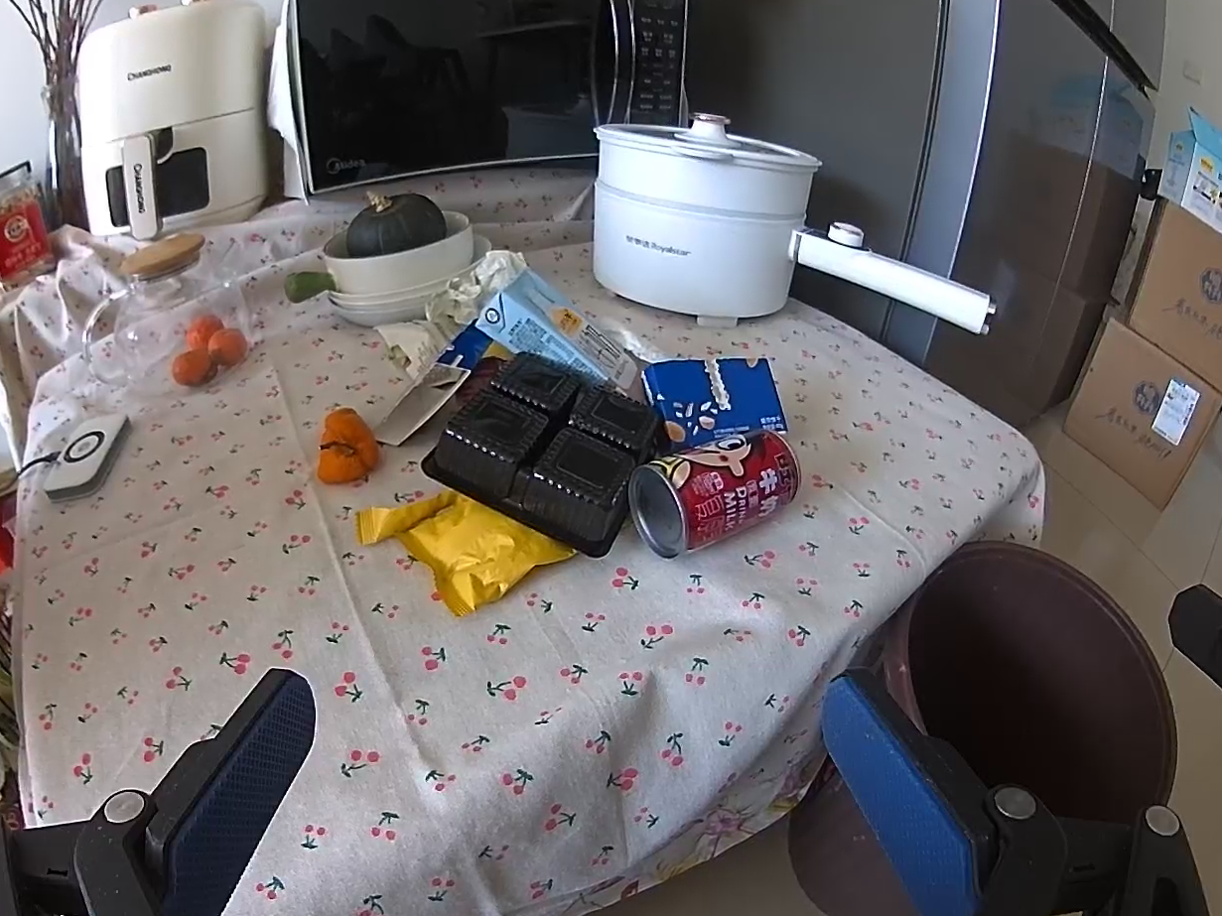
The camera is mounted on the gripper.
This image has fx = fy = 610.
- quick check: the white electric pot at (x=703, y=230) or the red can at (x=703, y=495) closer to cam? Reply in plain English.
- The red can is nearer the lens.
- Compared to 6.1 cm, is the red can at (x=703, y=495) wider? True or false?
- False
- Whats the length of the red can at (x=703, y=495)
[cm] Reply in plain English.
- Somewhere around 9.7 cm.
- Between the small blue box at (x=703, y=401) and the dark squash at (x=400, y=221), what's the distance (cm)? Reply in plain English.
- I'd say 34.1 cm.
